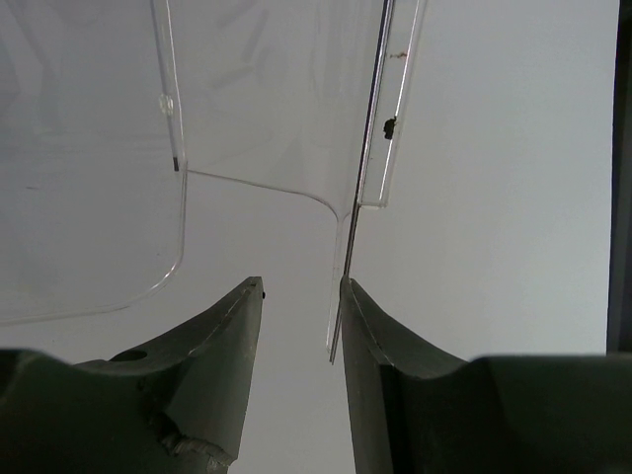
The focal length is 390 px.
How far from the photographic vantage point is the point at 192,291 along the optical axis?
37.9 cm

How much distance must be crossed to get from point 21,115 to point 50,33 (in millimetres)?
63

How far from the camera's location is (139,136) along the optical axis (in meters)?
0.302

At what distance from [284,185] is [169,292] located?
153 mm

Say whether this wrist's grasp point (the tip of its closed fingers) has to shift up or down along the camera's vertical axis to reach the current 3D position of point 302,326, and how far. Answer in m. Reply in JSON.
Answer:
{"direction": "down", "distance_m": 0.072}

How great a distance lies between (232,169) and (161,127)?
0.068 metres

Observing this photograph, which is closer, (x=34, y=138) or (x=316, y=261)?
(x=34, y=138)

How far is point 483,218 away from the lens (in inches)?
16.87

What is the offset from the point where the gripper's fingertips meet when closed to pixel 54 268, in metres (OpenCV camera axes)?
(-0.176, 0.001, 0.117)

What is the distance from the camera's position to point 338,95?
0.355 m

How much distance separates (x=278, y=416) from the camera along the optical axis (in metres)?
0.451

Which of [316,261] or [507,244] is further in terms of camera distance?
[507,244]

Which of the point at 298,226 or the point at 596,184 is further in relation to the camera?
the point at 596,184

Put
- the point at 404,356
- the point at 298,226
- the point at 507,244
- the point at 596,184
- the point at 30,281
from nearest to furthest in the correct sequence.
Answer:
the point at 404,356, the point at 30,281, the point at 298,226, the point at 507,244, the point at 596,184

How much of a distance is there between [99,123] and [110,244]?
0.094m

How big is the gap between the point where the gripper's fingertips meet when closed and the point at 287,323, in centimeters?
26.9

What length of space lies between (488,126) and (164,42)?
32.9 cm

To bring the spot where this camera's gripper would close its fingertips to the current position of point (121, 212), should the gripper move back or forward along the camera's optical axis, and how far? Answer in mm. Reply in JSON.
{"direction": "forward", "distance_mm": 139}

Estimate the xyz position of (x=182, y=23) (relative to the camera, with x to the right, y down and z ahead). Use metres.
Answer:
(-0.102, -0.167, 0.292)

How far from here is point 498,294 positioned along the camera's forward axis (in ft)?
1.473

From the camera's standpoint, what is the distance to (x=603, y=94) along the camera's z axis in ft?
1.587

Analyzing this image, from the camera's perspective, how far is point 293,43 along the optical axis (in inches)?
12.99

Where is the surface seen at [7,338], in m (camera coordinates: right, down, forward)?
(-0.284, 0.088, 0.351)

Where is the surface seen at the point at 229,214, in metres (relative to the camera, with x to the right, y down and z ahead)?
(-0.081, -0.026, 0.361)

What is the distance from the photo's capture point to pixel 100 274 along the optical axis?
0.900ft

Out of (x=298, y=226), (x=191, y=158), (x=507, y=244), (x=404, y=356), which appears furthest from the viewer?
(x=507, y=244)

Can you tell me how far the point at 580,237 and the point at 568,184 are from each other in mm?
73
